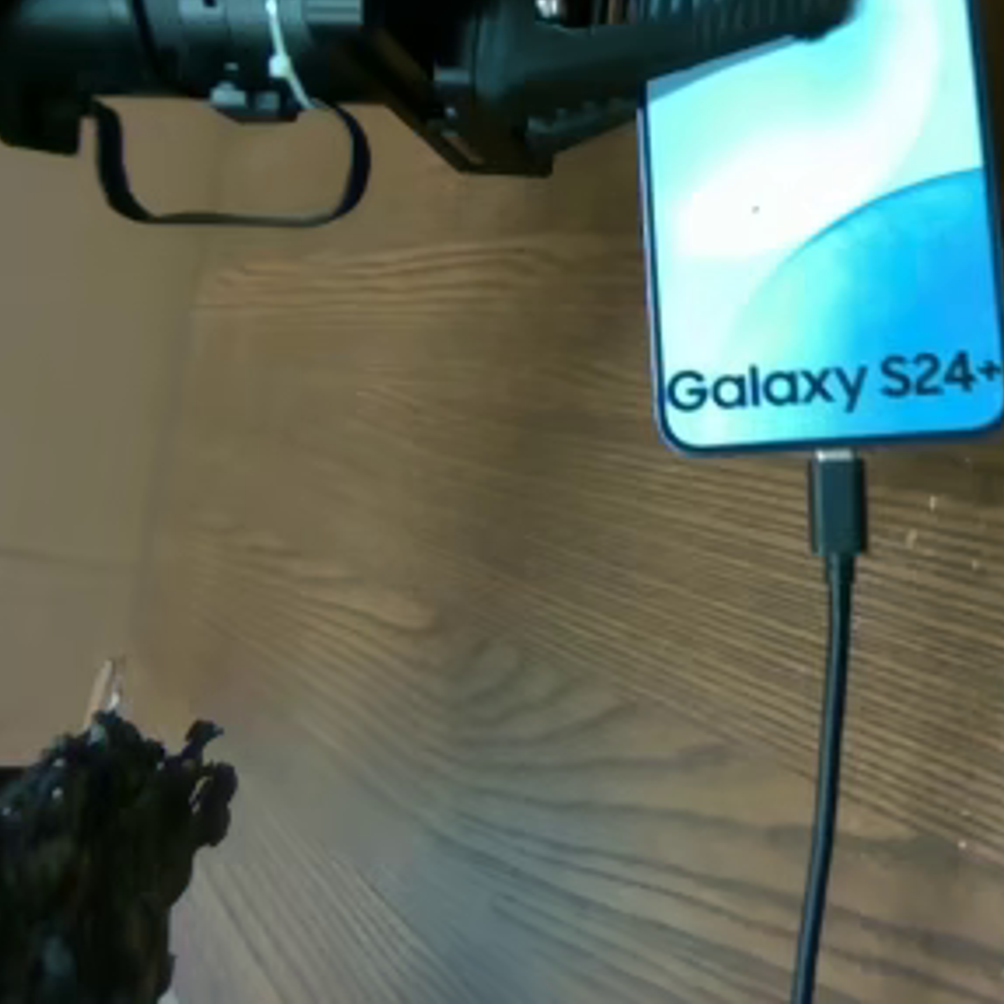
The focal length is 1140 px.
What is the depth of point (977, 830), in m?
0.261
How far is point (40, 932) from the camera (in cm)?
7.1
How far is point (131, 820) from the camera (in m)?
0.083
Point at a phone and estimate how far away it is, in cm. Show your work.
Pixel: (820, 145)
Edges: (641, 119), (983, 88)
Apparent span = √((983 − 641)² + (119 − 88)²) = 343 px
Real span ≈ 7.3 cm
Distance from the camera = focal length × real span ÷ apparent span = 1140 × 7.3 ÷ 343 = 24.3 cm
